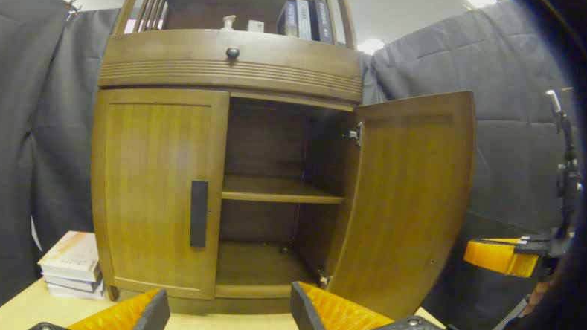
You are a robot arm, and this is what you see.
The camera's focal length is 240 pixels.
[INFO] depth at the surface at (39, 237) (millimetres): 458
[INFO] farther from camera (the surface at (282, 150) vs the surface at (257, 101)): surface at (282, 150)
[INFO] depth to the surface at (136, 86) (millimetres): 348
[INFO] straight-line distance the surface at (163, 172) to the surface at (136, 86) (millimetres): 197
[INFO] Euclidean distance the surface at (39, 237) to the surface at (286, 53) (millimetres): 1078
